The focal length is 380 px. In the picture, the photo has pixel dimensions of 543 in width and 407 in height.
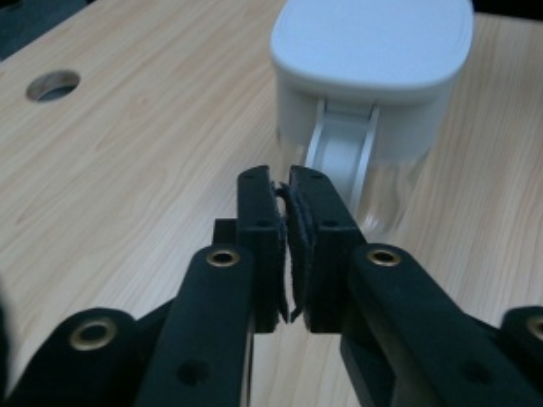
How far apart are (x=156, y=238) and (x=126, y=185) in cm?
5.3

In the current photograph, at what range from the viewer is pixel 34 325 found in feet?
0.652

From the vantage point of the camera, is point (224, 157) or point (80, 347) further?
point (224, 157)

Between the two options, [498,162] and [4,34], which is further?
[4,34]

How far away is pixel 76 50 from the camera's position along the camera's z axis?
378 millimetres

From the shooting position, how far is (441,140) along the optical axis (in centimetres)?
27.3

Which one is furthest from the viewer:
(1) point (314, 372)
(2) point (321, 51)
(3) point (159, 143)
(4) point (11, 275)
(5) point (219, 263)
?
(3) point (159, 143)

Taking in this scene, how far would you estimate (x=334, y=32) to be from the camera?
0.144m

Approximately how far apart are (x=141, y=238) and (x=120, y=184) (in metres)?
0.052

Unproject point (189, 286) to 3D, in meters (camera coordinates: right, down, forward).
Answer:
(-0.014, 0.015, 0.066)

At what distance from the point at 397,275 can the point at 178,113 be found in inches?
10.59

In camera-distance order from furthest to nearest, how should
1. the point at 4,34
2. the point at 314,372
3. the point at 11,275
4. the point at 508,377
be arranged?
the point at 4,34
the point at 11,275
the point at 314,372
the point at 508,377

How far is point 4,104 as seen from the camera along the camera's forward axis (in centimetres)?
32.6

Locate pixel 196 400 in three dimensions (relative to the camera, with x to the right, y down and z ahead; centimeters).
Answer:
(-0.9, 2.4, 4.6)

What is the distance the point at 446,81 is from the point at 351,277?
9.0cm

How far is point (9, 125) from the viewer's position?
30.7 cm

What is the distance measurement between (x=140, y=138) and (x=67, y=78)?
131mm

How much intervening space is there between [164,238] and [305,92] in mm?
133

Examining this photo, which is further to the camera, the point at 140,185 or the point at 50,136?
the point at 50,136

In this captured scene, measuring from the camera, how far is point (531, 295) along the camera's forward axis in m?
0.200

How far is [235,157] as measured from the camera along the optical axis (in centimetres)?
27.2

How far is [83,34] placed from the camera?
398 millimetres

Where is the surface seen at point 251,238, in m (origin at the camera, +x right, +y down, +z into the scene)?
(-0.004, 0.008, 0.082)
